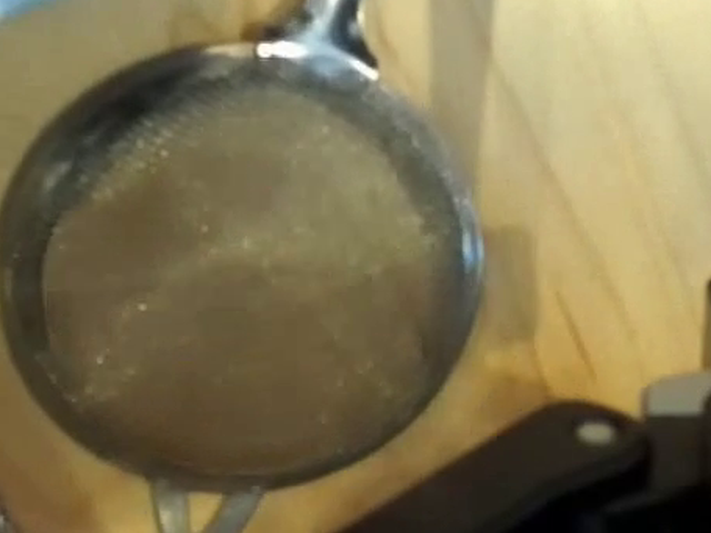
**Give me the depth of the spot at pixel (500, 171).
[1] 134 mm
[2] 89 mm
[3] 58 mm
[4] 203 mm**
4

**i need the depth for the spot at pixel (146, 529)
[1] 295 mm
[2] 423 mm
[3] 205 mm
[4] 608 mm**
3

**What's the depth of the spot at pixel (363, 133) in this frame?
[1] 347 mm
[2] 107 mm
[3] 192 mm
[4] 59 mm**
3

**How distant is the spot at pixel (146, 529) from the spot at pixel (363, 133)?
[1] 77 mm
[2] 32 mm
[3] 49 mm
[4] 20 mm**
1

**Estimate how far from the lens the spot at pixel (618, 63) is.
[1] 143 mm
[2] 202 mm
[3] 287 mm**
2

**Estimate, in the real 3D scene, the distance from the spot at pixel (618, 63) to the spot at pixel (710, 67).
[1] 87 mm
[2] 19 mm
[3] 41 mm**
2

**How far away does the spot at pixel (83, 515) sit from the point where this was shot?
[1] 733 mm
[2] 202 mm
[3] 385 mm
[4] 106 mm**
2

